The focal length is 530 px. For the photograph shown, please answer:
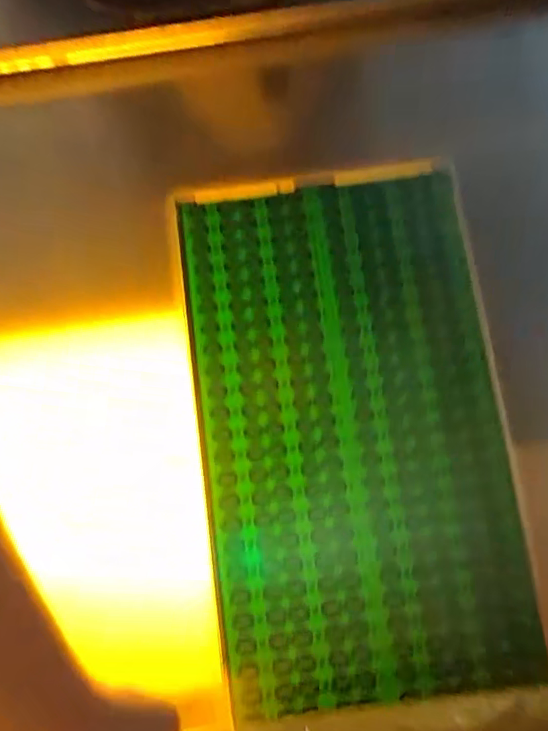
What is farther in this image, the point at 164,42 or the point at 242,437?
the point at 164,42

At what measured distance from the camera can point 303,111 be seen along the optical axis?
66.4 cm

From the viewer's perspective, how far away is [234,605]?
0.39m

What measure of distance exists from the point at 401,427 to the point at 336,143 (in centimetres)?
43.6

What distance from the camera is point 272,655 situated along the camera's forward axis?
0.38 m

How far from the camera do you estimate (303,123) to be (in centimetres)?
67.2

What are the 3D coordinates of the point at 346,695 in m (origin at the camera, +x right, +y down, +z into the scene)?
(0.053, 0.239, 0.371)

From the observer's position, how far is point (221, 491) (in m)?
0.41

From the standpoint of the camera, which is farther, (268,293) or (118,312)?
(118,312)

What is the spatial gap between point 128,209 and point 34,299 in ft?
0.53

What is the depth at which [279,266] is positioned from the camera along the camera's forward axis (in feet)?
1.47

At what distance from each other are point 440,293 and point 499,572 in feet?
0.73

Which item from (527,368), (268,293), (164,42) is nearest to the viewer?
(268,293)

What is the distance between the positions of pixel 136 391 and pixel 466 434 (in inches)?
18.71

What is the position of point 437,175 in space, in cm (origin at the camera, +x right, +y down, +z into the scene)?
(14.0, -16.2, 45.2)

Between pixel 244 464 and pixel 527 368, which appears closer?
pixel 244 464

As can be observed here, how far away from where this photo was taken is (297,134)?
679 mm

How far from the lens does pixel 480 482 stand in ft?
1.30

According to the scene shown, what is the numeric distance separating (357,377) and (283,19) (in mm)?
340

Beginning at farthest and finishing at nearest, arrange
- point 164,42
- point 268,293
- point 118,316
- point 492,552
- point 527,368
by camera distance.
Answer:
point 118,316 → point 527,368 → point 164,42 → point 268,293 → point 492,552

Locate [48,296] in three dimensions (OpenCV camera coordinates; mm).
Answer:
(-256, -77, 620)

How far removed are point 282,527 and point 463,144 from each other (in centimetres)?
51.3

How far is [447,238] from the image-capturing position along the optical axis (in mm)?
439
